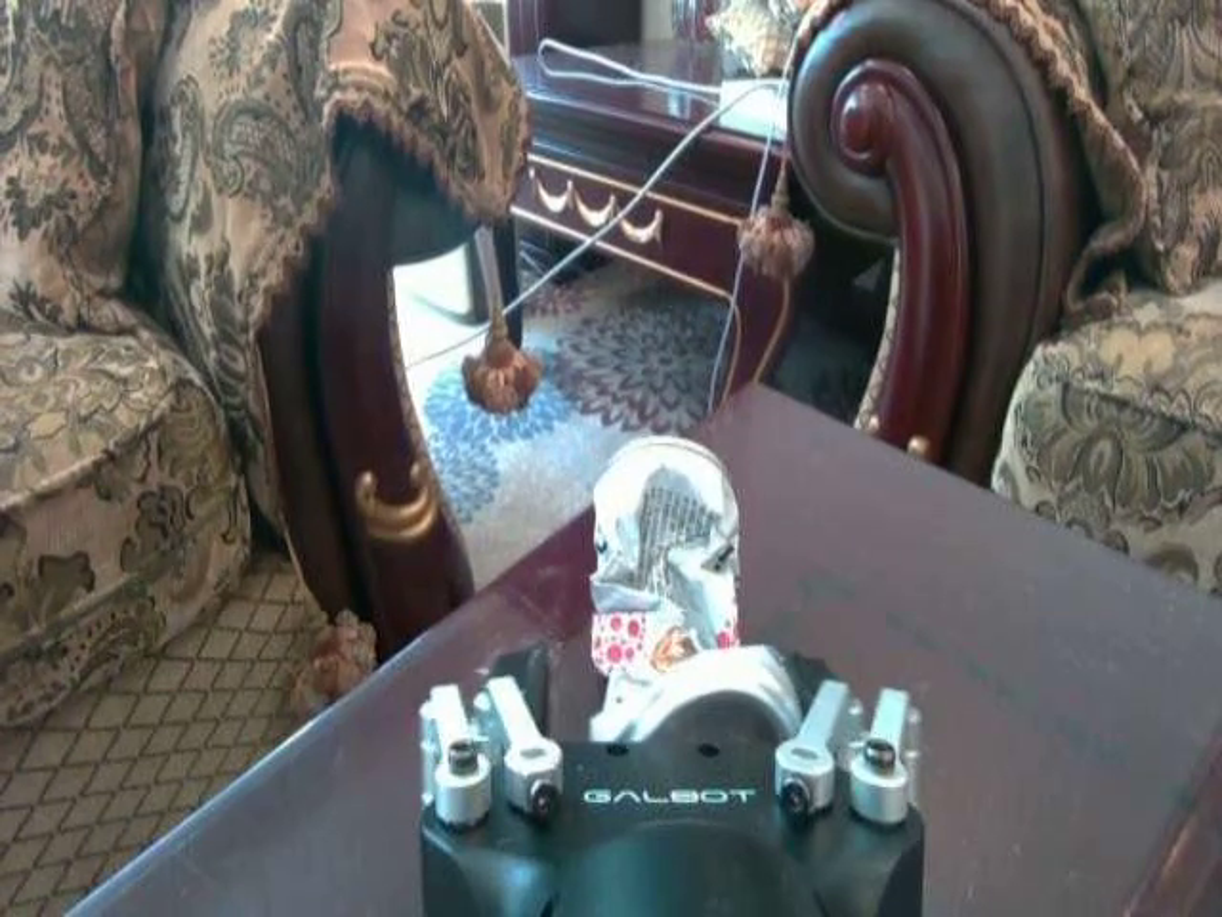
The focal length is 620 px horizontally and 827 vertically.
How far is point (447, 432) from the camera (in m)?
1.36
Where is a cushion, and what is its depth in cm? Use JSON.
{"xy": [125, 524], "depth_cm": 47.0}
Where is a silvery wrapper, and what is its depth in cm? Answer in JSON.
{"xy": [663, 583], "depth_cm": 19.0}
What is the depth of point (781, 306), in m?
0.91
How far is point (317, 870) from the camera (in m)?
0.18
